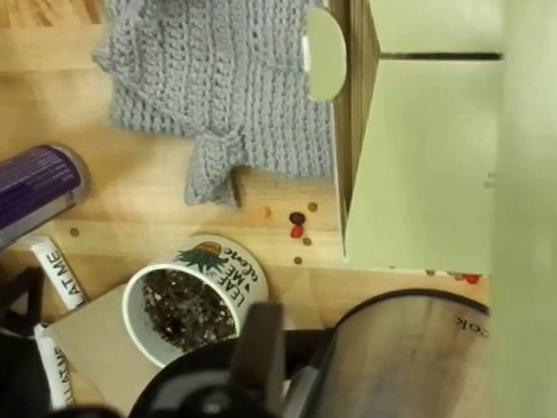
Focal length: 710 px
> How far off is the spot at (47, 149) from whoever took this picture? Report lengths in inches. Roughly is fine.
About 19 inches
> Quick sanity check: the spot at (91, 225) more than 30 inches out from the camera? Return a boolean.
False
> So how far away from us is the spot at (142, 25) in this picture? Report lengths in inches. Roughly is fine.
About 16 inches
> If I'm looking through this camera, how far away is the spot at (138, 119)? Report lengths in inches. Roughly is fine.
About 18 inches
